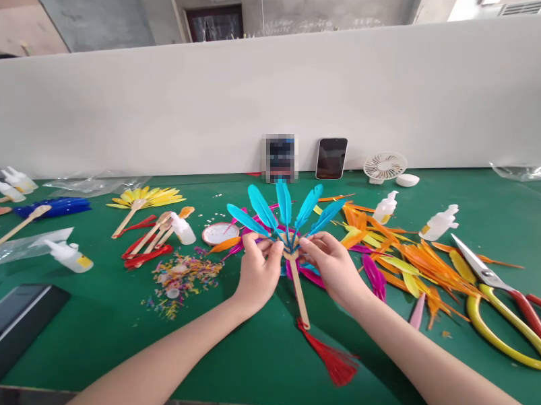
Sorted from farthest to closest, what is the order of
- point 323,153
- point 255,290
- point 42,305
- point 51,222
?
point 323,153, point 51,222, point 42,305, point 255,290

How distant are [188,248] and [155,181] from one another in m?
0.379

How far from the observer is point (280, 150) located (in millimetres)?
590

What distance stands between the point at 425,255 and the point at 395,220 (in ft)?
0.386

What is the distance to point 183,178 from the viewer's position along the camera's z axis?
67.5 cm

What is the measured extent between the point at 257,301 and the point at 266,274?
43mm

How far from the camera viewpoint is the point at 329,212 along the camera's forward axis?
13.31 inches

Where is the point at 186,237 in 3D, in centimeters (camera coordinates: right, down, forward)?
(-15.9, 8.6, 39.9)

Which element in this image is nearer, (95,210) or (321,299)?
(321,299)

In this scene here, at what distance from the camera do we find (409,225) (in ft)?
1.532

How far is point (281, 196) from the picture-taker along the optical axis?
33.9cm

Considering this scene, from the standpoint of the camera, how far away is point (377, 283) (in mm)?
340

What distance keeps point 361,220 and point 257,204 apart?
0.251 metres

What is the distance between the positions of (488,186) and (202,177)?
2.601ft

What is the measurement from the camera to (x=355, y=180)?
2.126ft

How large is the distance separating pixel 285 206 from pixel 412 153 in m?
0.592

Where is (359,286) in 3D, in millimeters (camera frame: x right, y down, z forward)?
(100, 126, 258)

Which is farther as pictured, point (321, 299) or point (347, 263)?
point (321, 299)

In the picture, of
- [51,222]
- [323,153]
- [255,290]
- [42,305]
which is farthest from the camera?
[323,153]

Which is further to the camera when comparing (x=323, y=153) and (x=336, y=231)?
(x=323, y=153)

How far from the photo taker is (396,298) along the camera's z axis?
0.323 m

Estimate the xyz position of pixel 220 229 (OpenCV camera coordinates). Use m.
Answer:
(-0.108, 0.075, 0.454)

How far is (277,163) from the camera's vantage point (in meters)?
0.607
